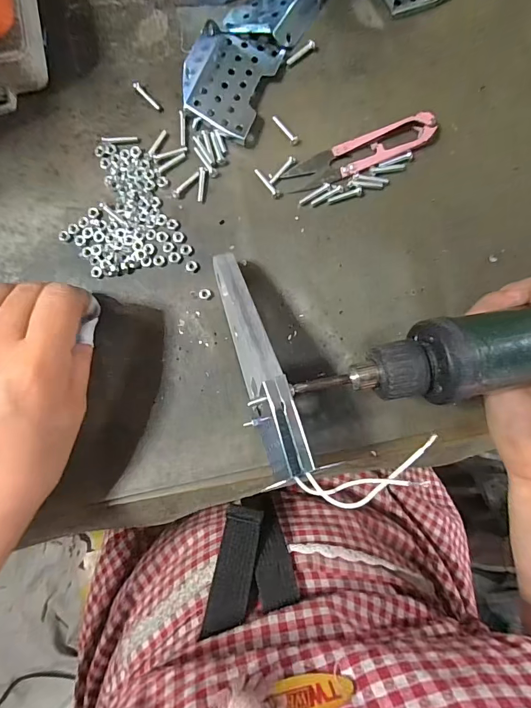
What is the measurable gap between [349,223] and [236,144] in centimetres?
9.1

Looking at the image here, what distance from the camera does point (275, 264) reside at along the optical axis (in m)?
0.253

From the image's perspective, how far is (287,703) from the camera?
0.162m

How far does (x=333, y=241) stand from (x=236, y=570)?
0.223m

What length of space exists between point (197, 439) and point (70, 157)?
0.202 metres

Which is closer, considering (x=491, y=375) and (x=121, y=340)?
(x=491, y=375)

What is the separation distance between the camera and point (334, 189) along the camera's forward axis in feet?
0.830

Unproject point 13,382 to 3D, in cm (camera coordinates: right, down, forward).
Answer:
(-11.2, 1.3, 17.4)

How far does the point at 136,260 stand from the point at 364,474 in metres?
0.274

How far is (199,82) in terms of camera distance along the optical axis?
9.87 inches

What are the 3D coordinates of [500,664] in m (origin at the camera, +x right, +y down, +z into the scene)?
(0.106, 0.140, 0.175)

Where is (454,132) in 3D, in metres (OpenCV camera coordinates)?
(0.127, -0.148, 0.261)

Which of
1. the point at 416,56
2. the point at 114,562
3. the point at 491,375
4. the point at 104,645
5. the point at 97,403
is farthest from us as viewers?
the point at 114,562

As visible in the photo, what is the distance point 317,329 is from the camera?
0.250 meters

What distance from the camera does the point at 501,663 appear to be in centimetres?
17.6

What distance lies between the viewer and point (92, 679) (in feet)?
0.969

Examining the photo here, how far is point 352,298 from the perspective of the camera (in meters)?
0.251

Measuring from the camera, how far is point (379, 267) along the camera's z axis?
0.253 metres

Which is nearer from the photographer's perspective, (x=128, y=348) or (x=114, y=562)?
(x=128, y=348)

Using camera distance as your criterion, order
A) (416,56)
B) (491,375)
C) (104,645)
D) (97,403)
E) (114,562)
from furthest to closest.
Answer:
(114,562)
(104,645)
(416,56)
(97,403)
(491,375)

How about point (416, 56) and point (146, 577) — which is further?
point (146, 577)

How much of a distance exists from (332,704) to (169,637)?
0.444 feet

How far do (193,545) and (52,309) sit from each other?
20.7 cm
